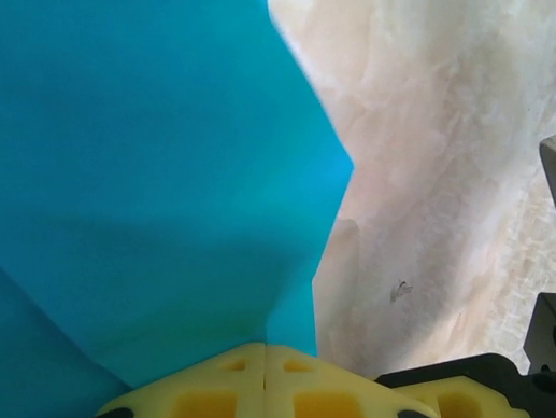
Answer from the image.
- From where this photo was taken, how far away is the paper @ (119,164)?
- 61 mm
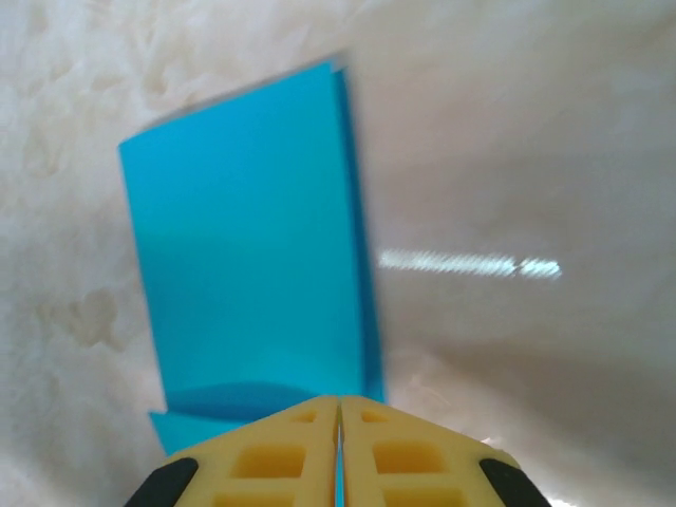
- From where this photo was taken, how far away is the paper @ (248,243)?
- 139 mm
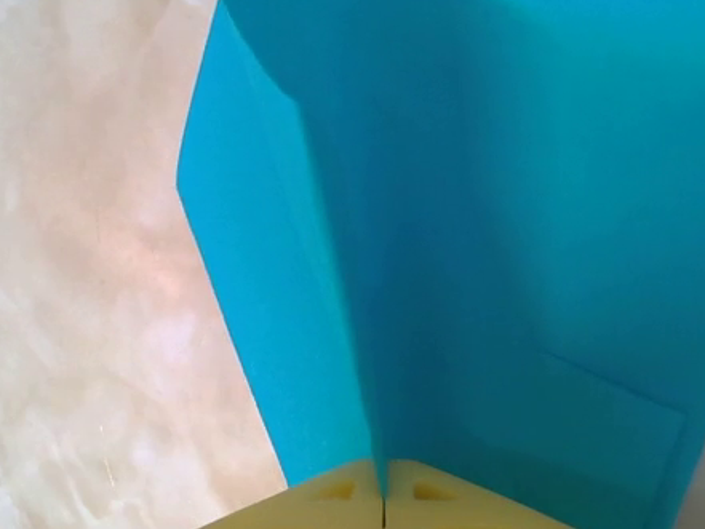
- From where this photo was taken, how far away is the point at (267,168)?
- 110 mm
